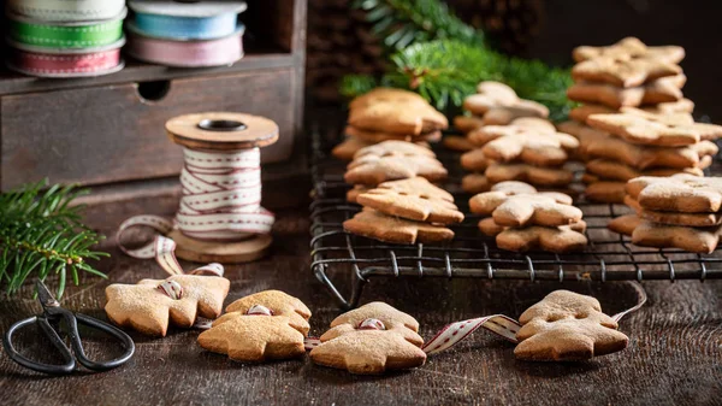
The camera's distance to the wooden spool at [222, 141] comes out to 1027 mm.
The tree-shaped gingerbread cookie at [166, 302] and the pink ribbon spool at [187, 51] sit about 221 mm from each other.
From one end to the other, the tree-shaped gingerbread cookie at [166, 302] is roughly 74 mm.
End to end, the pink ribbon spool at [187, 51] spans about 80 mm.
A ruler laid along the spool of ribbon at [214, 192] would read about 102 mm.
